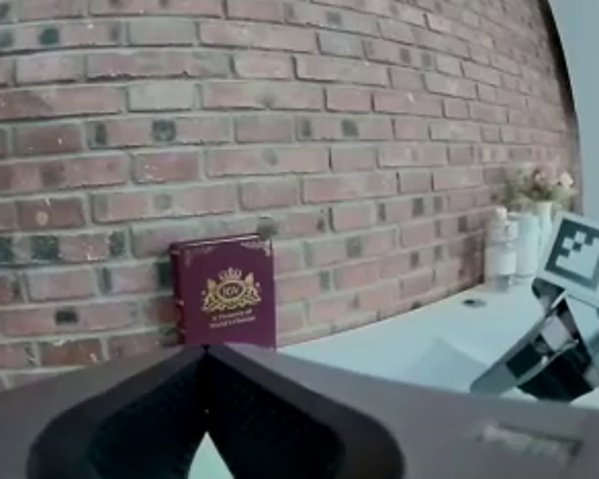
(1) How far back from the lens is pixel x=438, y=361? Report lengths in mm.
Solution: It's 520 mm away.
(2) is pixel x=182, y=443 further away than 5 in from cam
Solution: no
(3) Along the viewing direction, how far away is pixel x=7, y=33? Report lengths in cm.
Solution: It's roughly 26 cm from the lens.
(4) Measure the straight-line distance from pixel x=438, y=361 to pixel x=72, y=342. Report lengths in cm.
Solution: They're about 59 cm apart.
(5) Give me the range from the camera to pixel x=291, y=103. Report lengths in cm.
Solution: 53 cm or so.
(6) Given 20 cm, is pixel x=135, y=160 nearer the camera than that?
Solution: no
